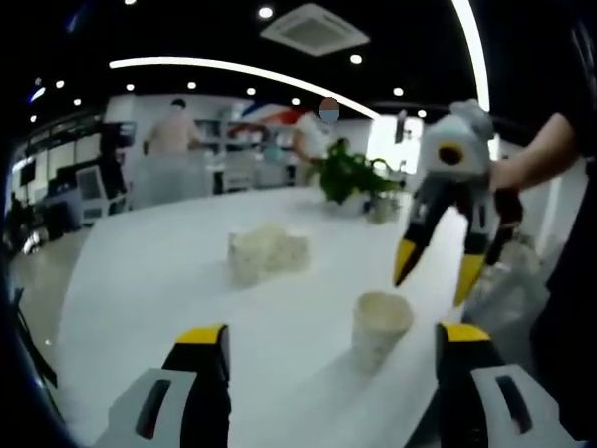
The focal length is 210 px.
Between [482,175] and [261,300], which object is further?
[261,300]

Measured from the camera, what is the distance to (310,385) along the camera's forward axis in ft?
0.665

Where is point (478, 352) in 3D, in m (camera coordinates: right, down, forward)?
(0.080, 0.058, 0.056)

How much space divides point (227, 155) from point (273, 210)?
7.350 feet

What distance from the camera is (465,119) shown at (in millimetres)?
142

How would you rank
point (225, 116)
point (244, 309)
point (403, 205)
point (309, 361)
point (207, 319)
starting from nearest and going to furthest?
point (309, 361), point (207, 319), point (244, 309), point (403, 205), point (225, 116)

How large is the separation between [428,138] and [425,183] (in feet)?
0.204

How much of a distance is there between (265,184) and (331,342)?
2919 millimetres

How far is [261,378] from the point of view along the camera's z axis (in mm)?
209

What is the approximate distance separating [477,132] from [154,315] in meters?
0.506

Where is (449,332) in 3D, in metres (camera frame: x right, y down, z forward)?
(0.077, 0.056, 0.078)

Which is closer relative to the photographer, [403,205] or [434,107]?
[403,205]

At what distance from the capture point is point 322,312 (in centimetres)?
33.6

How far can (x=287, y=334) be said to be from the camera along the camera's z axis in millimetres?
286

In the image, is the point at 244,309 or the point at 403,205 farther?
the point at 403,205

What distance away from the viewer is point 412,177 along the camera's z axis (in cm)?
455.2

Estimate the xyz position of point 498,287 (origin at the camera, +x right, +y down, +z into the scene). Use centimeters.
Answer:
(36.9, 11.5, 24.9)

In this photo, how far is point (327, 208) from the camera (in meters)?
1.024

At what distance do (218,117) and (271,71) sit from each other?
187.9cm

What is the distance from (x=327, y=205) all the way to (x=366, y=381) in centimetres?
92.5

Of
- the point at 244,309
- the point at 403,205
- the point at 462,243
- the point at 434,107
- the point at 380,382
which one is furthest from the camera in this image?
the point at 434,107

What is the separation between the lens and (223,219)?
77.1cm

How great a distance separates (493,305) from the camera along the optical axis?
23.7 centimetres
